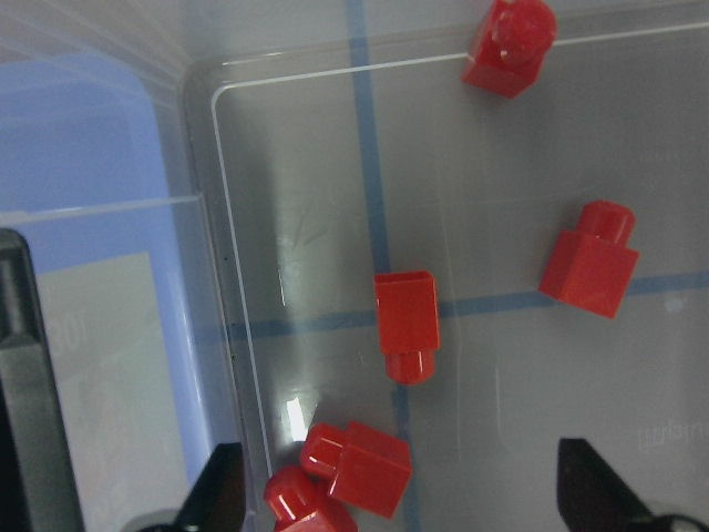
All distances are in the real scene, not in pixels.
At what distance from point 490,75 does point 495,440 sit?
0.663 feet

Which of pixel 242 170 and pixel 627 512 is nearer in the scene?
pixel 627 512

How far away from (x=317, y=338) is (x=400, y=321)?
62mm

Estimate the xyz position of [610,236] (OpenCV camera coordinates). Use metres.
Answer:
(0.125, -0.016, 0.253)

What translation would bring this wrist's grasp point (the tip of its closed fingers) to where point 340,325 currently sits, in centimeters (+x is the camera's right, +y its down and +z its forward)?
(-2.2, -2.5, 13.4)

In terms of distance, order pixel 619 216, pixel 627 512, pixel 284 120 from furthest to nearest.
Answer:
pixel 284 120 → pixel 619 216 → pixel 627 512

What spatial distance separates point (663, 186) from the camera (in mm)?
281

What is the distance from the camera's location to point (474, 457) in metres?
0.303

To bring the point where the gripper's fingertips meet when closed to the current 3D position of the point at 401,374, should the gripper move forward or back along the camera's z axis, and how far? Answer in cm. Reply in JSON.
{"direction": "forward", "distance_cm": 10.0}

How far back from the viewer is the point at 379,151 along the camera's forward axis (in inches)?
11.05

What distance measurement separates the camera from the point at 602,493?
0.118 m

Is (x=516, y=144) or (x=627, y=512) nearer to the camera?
(x=627, y=512)

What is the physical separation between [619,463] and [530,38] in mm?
244

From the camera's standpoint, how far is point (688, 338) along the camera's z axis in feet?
0.962

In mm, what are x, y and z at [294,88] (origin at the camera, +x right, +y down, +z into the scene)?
(-34, -97, 276)

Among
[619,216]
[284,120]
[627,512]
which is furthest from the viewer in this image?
[284,120]

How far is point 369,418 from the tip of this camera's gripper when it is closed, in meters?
0.144

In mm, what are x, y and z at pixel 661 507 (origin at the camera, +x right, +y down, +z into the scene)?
(183, 143, 307)

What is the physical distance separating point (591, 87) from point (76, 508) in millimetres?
291

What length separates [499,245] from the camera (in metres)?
0.287

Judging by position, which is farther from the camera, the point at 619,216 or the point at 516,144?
the point at 516,144

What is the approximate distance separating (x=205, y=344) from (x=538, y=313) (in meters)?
0.187

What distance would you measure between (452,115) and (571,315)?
130 millimetres

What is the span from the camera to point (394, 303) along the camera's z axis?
9.93 inches

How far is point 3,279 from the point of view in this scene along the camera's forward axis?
0.421 ft

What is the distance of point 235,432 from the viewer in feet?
0.975

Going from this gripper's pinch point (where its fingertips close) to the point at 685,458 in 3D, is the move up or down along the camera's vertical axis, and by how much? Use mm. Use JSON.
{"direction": "down", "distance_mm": 55}
